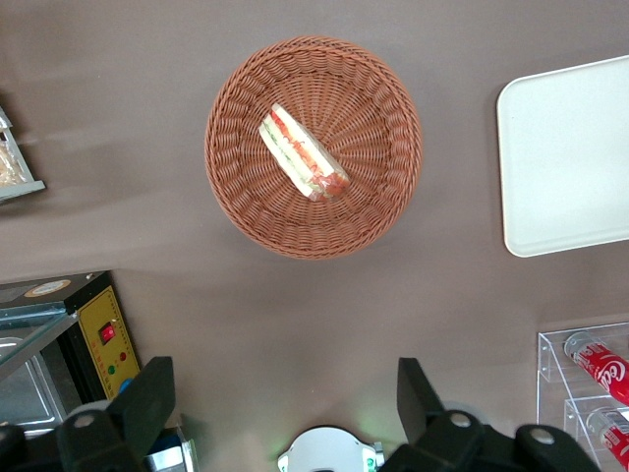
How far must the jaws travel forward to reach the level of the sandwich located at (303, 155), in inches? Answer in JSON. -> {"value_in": 12.8}
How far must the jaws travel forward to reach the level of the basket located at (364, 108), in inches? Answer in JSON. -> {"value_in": 15.8}
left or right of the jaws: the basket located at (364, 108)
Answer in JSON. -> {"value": "right"}
